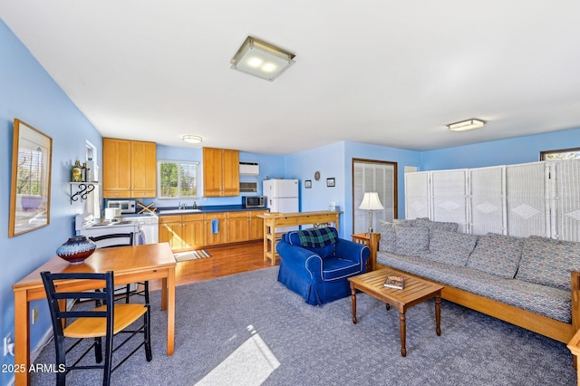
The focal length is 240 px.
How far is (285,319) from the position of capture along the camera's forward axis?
8.51 feet

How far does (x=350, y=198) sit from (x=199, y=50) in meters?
4.14

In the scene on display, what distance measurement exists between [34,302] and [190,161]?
14.6 feet

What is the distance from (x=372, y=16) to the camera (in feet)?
4.89

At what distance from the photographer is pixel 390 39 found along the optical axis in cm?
171

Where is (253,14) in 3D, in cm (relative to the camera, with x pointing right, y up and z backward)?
(-23, 111, -146)

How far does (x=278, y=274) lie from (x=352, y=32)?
3.26 metres

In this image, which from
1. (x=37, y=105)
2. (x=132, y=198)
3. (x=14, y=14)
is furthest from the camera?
(x=132, y=198)

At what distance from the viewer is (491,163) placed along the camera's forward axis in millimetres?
5277

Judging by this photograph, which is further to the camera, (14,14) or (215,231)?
(215,231)

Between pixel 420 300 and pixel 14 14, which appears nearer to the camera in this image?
pixel 14 14

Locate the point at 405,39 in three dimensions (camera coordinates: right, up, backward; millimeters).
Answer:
(833, 1108, -1710)

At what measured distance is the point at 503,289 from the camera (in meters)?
2.35

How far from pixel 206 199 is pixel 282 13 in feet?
18.0

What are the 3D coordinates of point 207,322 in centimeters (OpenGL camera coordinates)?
(-88, -139, -255)

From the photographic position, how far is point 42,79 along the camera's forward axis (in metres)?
2.12

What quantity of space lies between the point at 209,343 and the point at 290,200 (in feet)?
14.5

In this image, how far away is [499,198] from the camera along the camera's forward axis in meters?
3.68

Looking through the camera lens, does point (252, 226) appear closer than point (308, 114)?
No

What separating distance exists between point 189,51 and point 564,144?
20.5ft

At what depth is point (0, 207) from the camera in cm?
154

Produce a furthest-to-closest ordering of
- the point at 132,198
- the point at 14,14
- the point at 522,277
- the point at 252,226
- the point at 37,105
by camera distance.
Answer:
the point at 252,226, the point at 132,198, the point at 522,277, the point at 37,105, the point at 14,14

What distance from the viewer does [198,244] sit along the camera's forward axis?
562cm
